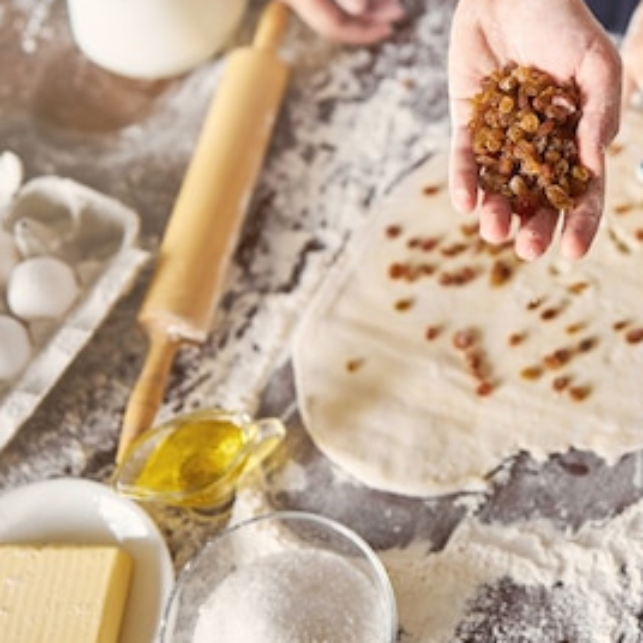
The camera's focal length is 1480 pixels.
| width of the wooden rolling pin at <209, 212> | 5.0cm |
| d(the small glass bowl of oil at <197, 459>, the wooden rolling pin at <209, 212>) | 19.3cm |
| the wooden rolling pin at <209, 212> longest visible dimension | 36.1cm |
